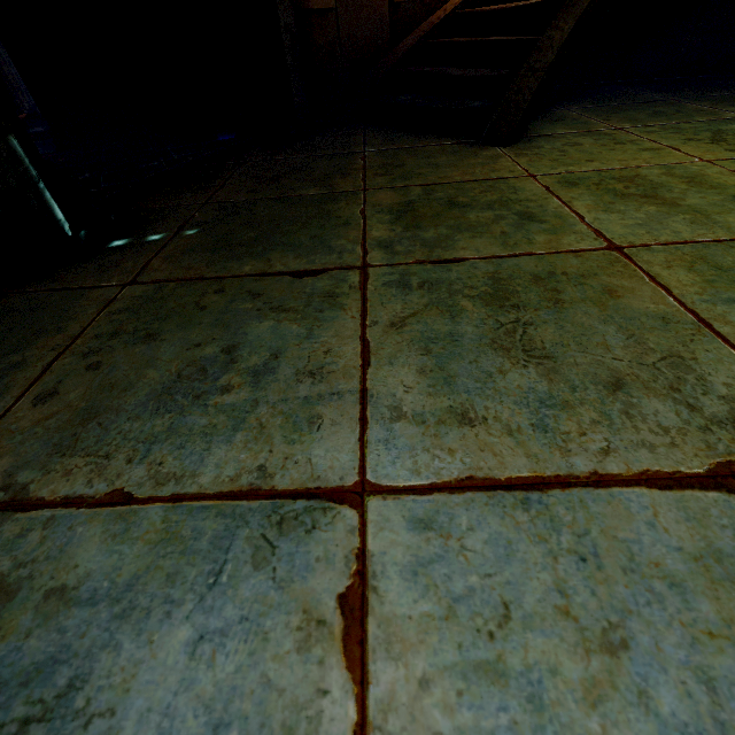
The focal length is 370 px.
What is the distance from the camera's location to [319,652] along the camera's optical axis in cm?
64

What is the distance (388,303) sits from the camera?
4.73 ft

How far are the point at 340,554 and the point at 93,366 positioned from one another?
1119mm

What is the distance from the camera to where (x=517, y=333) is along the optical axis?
1.24 meters

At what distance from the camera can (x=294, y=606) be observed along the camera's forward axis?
69 centimetres

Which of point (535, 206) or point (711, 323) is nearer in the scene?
point (711, 323)

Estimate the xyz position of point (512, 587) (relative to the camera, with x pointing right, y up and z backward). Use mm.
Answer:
(272, -412, -689)

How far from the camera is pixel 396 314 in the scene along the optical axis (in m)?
1.38

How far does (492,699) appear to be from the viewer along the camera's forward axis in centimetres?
58

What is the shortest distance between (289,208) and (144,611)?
2222 millimetres

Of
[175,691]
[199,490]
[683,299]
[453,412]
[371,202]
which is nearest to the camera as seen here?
[175,691]

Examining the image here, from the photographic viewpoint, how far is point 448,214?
208cm

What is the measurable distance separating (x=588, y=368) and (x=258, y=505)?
100 cm

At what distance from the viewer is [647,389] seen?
3.34 feet

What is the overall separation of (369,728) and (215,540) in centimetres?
45

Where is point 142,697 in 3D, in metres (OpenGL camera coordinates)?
(-0.37, -0.55, -0.61)

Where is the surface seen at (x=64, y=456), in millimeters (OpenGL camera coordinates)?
(-826, -243, -1003)

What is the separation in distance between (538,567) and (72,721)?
33.0 inches

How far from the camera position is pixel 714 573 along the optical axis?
26.8 inches

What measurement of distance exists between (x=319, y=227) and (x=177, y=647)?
1.91 meters

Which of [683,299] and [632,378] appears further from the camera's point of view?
[683,299]

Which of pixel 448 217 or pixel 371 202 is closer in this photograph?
pixel 448 217

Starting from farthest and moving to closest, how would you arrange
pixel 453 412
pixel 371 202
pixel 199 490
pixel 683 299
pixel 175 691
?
pixel 371 202
pixel 683 299
pixel 453 412
pixel 199 490
pixel 175 691
